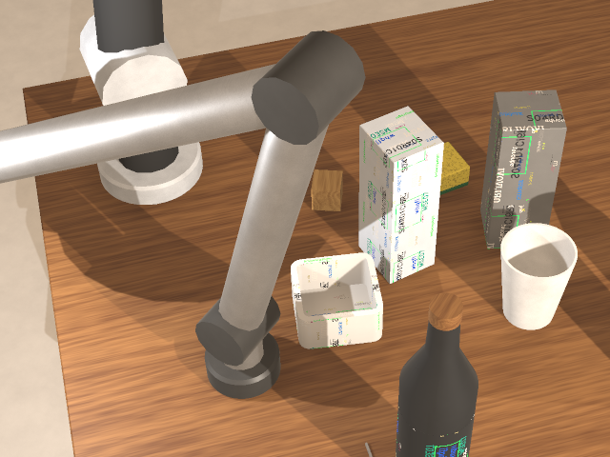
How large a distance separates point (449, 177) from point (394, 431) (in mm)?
391

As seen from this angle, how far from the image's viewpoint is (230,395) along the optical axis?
50.36 inches

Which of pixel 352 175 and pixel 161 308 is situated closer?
pixel 161 308

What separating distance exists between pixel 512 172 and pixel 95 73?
0.527m

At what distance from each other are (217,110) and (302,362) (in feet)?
1.514

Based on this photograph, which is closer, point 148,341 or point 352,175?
point 148,341

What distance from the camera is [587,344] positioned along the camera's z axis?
132.3cm

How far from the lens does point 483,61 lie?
1698mm

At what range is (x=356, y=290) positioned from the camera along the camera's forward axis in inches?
54.62

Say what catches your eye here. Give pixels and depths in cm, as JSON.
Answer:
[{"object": "bin", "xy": [336, 295], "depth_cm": 138.3}, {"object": "box", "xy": [521, 161], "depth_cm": 132.0}]

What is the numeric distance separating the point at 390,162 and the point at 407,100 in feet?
1.342

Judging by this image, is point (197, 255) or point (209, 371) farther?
point (197, 255)

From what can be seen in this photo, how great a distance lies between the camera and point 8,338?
7.089 feet

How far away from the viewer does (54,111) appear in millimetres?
1648

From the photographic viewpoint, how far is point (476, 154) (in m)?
1.556

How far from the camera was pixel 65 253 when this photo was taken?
4.759 ft

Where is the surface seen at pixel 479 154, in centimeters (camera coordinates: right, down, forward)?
(24.6, -10.4, 155.5)

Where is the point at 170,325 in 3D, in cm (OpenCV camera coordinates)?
(-16.6, 11.9, 136.3)
